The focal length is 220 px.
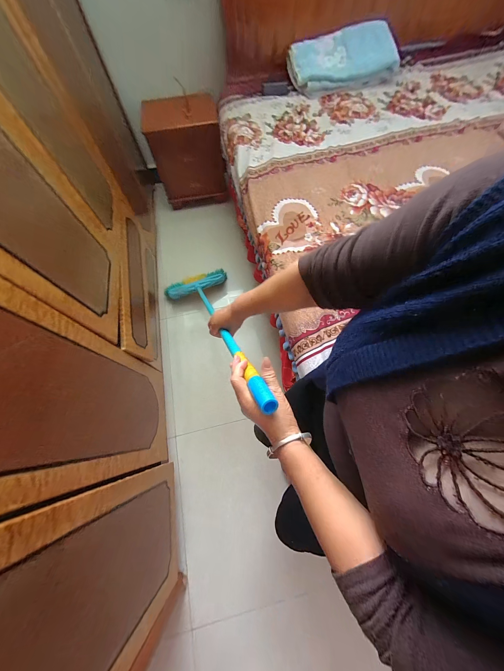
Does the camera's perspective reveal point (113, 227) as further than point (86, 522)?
Yes

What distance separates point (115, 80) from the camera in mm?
1363

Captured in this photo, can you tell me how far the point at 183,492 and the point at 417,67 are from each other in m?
2.280

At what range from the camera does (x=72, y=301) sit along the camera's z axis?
519 millimetres

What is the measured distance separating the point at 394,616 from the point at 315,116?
4.935 ft

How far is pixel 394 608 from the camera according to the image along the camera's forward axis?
19.3cm

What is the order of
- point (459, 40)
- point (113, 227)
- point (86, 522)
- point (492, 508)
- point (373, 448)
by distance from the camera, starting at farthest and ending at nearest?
1. point (459, 40)
2. point (113, 227)
3. point (86, 522)
4. point (373, 448)
5. point (492, 508)

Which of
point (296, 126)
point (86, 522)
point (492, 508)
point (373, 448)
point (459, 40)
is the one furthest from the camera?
point (459, 40)

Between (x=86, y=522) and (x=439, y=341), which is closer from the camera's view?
(x=439, y=341)

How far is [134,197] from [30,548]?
5.223 ft

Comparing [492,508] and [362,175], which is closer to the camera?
[492,508]

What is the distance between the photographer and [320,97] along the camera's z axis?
1034 millimetres

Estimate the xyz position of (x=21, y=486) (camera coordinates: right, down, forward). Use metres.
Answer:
(-0.359, 0.235, 0.342)

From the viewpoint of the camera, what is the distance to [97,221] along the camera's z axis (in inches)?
27.47

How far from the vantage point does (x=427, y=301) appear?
6.99 inches

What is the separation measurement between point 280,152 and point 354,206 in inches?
16.01

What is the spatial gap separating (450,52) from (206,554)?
265.7 centimetres

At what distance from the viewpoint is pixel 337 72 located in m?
1.013

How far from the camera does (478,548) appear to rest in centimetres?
13.6

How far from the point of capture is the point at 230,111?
3.333ft

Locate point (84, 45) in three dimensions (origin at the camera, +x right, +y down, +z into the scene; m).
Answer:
(-0.633, -1.100, 0.830)

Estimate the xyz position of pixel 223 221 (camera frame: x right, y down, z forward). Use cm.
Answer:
(-21.3, -85.2, 163.0)

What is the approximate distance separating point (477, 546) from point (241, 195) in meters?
1.098
